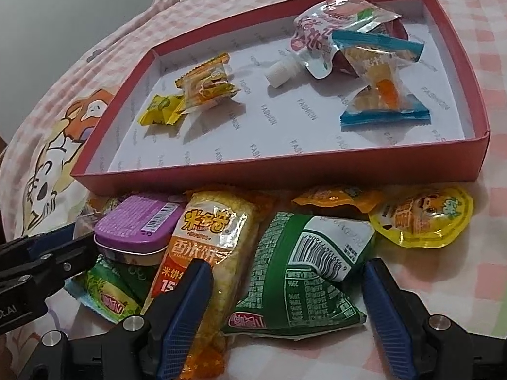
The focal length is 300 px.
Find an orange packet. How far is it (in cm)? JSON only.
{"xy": [337, 196], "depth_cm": 12.6}
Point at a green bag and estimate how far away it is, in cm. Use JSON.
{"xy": [313, 274], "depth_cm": 10.2}
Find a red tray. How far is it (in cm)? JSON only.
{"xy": [289, 172], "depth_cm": 13.6}
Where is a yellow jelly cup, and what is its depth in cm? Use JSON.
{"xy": [425, 218], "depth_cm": 11.1}
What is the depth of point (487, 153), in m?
0.129
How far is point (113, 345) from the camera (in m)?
0.060
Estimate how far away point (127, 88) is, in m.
0.256
